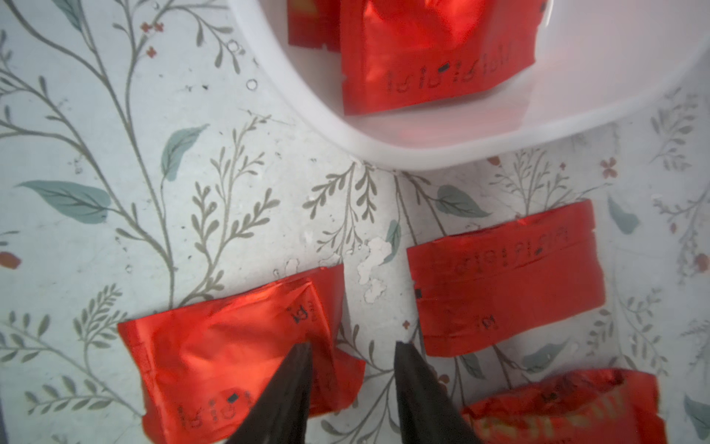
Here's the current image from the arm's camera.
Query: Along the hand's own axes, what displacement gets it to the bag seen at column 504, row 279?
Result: 7.2 cm right, 1.0 cm up, 3.2 cm forward
